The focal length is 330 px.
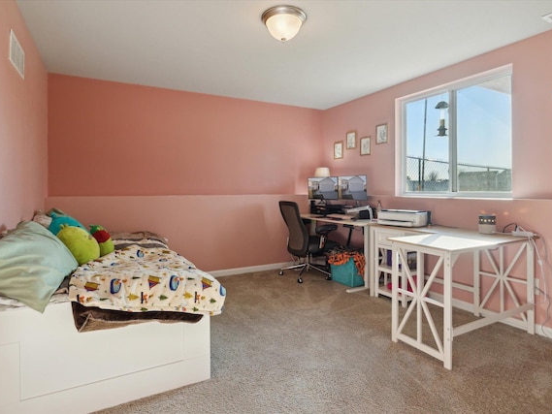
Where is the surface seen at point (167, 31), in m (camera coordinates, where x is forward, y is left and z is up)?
(2.63, 0.87, 1.41)

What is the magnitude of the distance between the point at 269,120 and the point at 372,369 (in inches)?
144

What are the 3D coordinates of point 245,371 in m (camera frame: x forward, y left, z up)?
(2.09, 0.19, -1.04)

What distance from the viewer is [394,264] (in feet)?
8.36

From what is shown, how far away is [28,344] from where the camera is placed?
1564mm

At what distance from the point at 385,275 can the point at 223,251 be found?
6.75ft

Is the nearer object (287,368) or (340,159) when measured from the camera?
(287,368)

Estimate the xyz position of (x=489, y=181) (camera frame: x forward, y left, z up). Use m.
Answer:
(3.27, -2.06, 0.24)

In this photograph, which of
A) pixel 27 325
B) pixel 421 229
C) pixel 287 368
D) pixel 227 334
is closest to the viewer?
pixel 27 325

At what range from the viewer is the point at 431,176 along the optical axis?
3.85m

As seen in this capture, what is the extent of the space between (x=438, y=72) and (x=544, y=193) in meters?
1.60

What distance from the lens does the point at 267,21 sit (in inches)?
94.6

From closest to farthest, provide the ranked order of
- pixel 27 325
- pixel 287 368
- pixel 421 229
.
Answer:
1. pixel 27 325
2. pixel 287 368
3. pixel 421 229

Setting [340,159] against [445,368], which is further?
[340,159]

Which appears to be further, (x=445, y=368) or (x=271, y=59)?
(x=271, y=59)

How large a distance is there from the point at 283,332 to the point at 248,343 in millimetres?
340

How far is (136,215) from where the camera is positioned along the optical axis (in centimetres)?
388

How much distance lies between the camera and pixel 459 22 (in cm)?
256

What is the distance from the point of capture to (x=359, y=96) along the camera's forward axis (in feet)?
14.8

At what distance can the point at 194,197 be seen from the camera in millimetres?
4223

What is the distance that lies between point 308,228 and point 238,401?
3002 millimetres

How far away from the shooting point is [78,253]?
2178 mm

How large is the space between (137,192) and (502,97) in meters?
3.98
